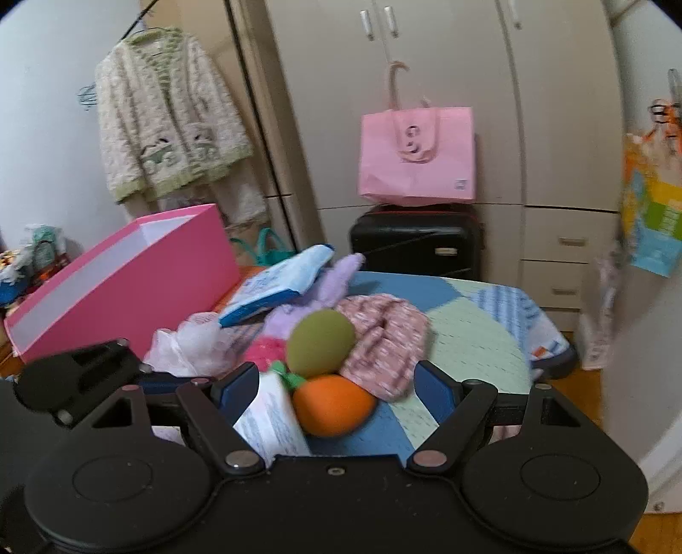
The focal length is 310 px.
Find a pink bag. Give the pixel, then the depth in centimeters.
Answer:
(417, 154), 75.4 centimeters

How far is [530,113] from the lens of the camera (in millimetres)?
647

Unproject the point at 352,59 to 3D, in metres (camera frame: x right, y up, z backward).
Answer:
(0.051, 0.700, -0.751)

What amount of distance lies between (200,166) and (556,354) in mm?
1141

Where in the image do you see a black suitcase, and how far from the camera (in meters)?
(417, 243), 0.785 meters

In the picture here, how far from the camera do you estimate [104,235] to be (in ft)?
4.188

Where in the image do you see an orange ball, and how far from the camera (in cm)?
(333, 405), 18.2 cm

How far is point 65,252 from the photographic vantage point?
1038mm

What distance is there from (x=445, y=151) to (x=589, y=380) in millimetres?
888

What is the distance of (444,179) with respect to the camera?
73.3 centimetres

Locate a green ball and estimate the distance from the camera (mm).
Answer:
(320, 341), 196 mm

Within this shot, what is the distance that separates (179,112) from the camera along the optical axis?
889 mm

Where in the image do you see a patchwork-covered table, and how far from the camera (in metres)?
(477, 341), 0.241 metres

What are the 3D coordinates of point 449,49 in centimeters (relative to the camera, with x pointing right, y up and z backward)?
(31.2, 67.4, -63.3)

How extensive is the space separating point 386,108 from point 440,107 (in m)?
0.179

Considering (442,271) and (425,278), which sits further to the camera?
(442,271)

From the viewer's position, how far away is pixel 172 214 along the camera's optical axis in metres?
0.409

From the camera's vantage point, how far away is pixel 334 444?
19.1cm

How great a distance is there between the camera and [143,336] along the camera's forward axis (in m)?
0.281

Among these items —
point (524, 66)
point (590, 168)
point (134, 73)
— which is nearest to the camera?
point (524, 66)

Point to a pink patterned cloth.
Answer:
(383, 337)

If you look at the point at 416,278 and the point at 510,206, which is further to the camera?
the point at 510,206

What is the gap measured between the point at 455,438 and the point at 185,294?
1.097ft
